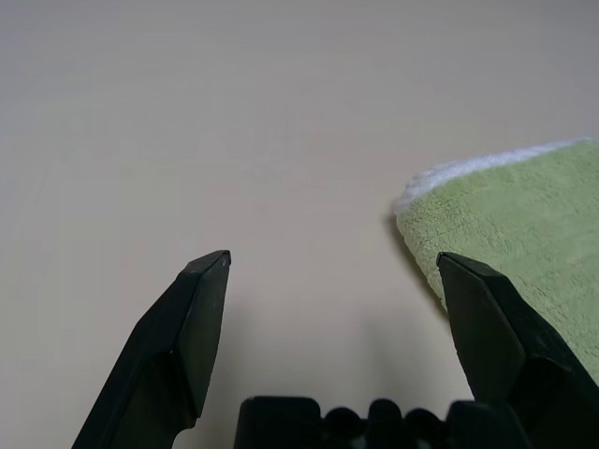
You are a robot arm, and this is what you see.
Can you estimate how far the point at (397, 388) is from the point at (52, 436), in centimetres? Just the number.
14.1

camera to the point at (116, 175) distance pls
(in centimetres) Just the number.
25.2

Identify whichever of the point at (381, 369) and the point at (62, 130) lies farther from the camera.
point at (62, 130)

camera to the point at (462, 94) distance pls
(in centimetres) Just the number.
35.5

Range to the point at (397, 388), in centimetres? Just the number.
15.8

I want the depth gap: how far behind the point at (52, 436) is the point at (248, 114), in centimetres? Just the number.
16.7

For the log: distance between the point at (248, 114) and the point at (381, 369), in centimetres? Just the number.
23.2

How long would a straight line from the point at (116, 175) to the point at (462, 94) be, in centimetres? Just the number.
31.6

